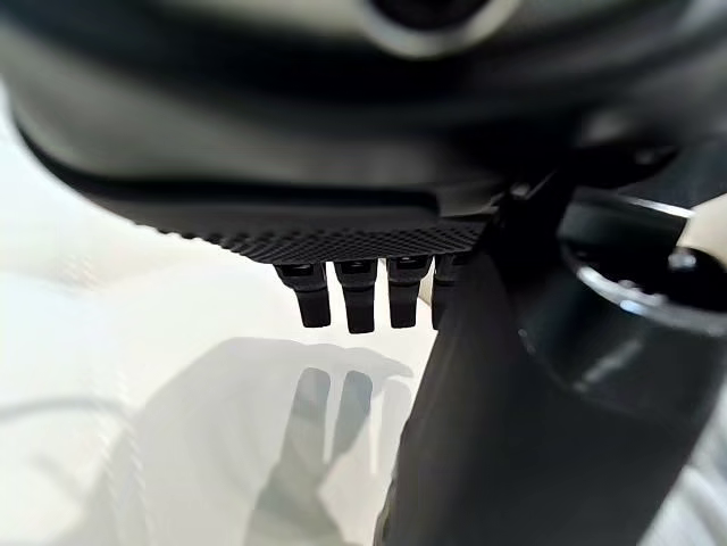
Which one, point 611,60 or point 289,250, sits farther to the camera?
point 289,250

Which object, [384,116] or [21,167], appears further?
[21,167]

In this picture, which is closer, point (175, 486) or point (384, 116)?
point (384, 116)

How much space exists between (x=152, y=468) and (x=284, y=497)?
0.044 metres

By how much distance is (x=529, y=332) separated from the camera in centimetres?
4.9

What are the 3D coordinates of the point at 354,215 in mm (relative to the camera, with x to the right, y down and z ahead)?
(-5, -14, 66)

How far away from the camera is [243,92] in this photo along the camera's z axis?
0.044 meters

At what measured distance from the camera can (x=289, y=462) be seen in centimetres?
13.1

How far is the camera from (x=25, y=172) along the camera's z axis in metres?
0.163

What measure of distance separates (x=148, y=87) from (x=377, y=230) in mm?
43

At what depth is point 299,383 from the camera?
15.9cm

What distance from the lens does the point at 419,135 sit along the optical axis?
0.049 metres

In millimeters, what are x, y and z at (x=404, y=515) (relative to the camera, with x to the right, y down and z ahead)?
(6, 51, 77)

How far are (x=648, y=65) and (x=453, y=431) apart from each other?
0.060 m

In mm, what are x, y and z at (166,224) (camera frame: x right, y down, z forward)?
(-41, -12, 67)

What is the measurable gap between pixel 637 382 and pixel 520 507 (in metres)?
0.027

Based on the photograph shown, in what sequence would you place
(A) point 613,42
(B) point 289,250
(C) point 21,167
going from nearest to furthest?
(A) point 613,42 < (B) point 289,250 < (C) point 21,167

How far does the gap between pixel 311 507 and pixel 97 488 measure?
66 millimetres

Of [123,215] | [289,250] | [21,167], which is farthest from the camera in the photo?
[21,167]

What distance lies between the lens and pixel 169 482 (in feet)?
0.356

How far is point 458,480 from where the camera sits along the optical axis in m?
0.062

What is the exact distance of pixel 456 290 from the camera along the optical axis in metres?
0.070
